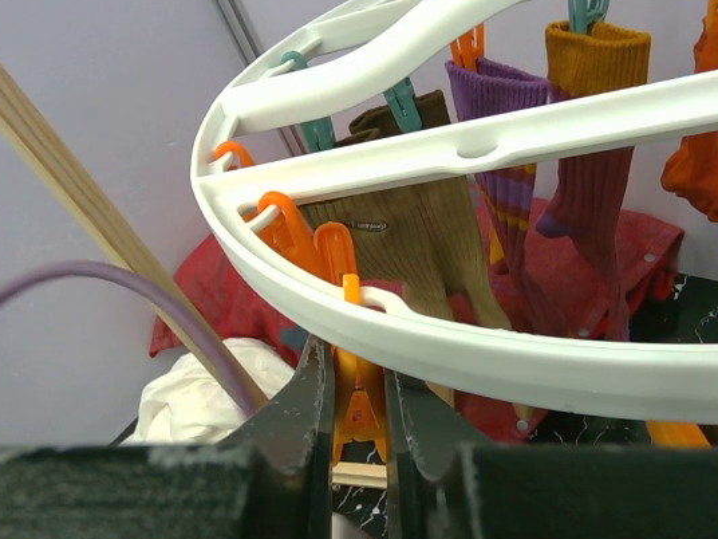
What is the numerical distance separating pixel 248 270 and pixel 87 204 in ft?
0.875

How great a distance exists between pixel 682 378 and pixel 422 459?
0.050 metres

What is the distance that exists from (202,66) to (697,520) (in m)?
0.902

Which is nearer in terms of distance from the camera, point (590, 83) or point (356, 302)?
point (356, 302)

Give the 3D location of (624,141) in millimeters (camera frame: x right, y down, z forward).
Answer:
(71, -34, 138)

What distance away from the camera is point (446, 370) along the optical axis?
0.337 ft

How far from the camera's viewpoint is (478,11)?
7.38 inches

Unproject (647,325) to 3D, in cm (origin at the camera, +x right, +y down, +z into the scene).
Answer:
(33.6, 6.5, 59.8)

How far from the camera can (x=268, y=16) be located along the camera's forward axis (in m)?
0.790

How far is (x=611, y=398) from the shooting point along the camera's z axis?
92 millimetres

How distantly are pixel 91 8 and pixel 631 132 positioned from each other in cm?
77.2

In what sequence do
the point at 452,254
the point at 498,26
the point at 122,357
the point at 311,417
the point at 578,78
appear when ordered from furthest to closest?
the point at 122,357 > the point at 498,26 > the point at 452,254 > the point at 578,78 > the point at 311,417

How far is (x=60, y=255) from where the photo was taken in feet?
2.440

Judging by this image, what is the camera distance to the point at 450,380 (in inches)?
4.09

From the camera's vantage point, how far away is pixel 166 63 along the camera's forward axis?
78.8 centimetres

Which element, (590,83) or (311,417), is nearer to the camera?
(311,417)

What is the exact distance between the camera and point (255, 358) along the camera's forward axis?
671 mm

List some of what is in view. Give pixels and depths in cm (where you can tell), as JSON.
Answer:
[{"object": "brown sock", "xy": [426, 247], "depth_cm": 37.2}, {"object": "hanger", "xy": [580, 361]}, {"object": "purple sock", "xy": [489, 90], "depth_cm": 32.2}, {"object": "orange sock", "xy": [707, 173], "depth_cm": 34.5}, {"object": "orange clip", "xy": [352, 408], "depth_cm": 12.9}, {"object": "mustard sock", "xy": [600, 59], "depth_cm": 31.9}]
